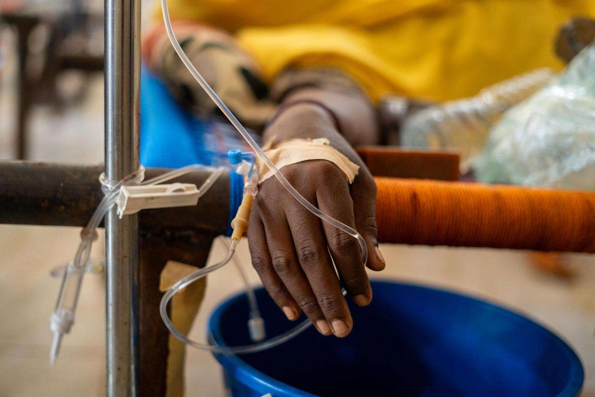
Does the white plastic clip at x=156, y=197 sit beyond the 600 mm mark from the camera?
No.
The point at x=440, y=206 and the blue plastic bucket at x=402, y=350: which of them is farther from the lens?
The blue plastic bucket at x=402, y=350.
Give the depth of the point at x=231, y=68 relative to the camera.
877 mm.
